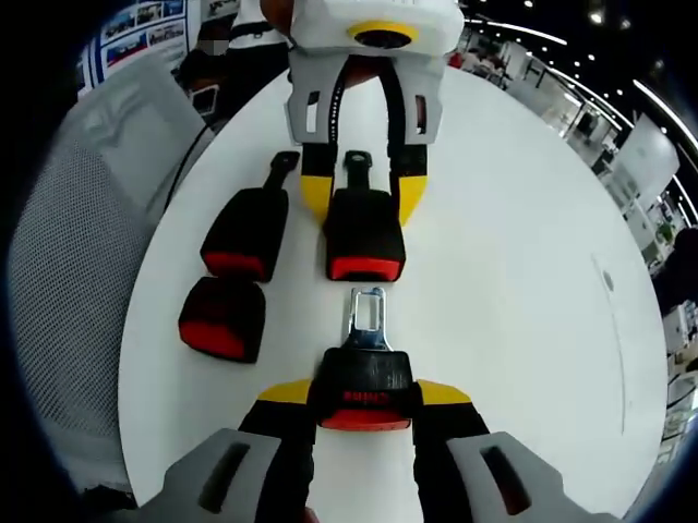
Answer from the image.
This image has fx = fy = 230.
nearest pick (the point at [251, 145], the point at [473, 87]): the point at [251, 145]
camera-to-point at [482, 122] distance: 15 inches
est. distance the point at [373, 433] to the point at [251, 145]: 13 inches
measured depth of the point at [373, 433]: 5 inches
